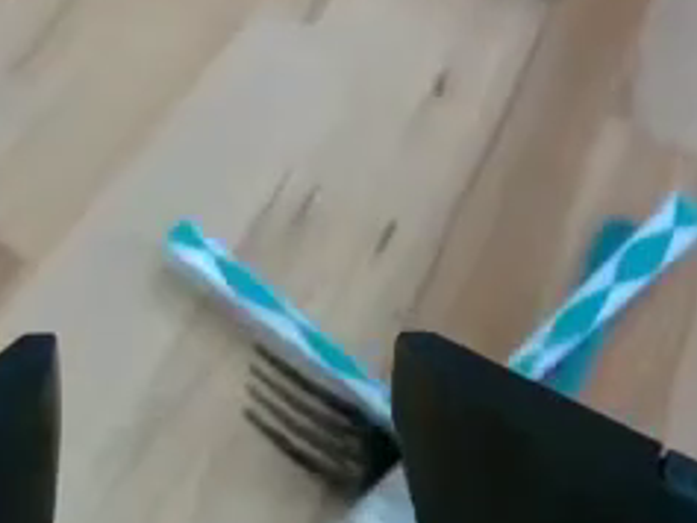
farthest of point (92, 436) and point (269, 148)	point (269, 148)
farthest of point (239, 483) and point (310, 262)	point (310, 262)
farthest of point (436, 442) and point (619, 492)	point (436, 442)
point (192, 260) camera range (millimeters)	264
